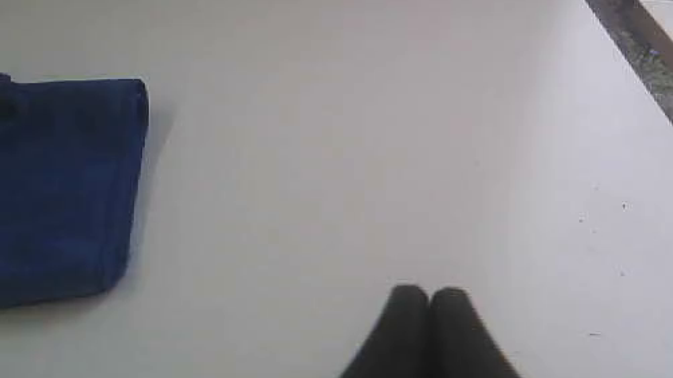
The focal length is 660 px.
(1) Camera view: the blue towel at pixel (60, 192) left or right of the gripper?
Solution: Left, that's it.
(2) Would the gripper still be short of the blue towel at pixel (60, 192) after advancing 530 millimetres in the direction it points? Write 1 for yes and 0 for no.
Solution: 0
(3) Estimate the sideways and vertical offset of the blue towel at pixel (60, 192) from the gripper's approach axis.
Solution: Go 183 millimetres to the left and 60 millimetres down.
